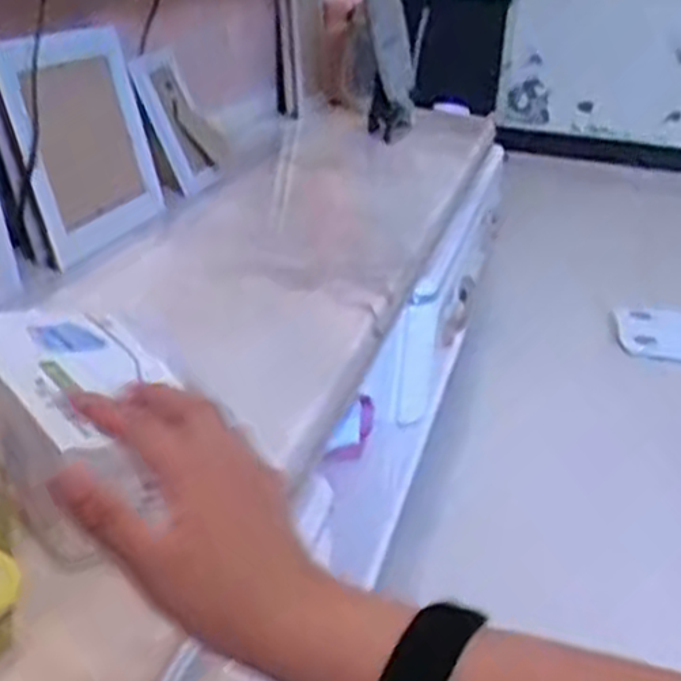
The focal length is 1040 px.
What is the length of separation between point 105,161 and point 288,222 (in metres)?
0.72

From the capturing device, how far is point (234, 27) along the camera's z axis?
163.8 centimetres

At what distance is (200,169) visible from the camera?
49.67 inches

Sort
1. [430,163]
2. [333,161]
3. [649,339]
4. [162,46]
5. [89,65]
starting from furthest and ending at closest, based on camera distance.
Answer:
1. [649,339]
2. [333,161]
3. [430,163]
4. [162,46]
5. [89,65]

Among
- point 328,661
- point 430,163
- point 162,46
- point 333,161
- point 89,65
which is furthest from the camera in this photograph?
point 333,161

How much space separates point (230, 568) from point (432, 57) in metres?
2.26

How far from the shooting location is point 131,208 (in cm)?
109.3

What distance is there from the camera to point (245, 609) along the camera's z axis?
373 millimetres

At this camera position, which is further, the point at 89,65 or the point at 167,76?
the point at 167,76

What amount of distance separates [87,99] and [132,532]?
0.74 meters

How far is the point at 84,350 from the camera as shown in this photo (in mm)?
627

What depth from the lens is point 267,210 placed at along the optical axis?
1.75 meters

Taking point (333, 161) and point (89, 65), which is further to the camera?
point (333, 161)

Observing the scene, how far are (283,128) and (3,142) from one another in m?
0.85

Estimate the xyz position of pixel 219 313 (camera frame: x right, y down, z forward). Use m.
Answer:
(-0.096, -0.021, 0.839)

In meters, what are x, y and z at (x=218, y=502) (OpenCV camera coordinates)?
(-0.046, 0.060, 0.388)

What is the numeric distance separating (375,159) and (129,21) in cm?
55.7

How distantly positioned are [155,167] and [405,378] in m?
0.52

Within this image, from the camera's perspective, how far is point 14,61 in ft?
3.00

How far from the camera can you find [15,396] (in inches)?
21.98

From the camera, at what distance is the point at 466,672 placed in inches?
13.79

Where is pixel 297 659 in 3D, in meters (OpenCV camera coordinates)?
(-0.015, 0.113, 0.363)

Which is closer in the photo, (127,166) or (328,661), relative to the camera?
(328,661)
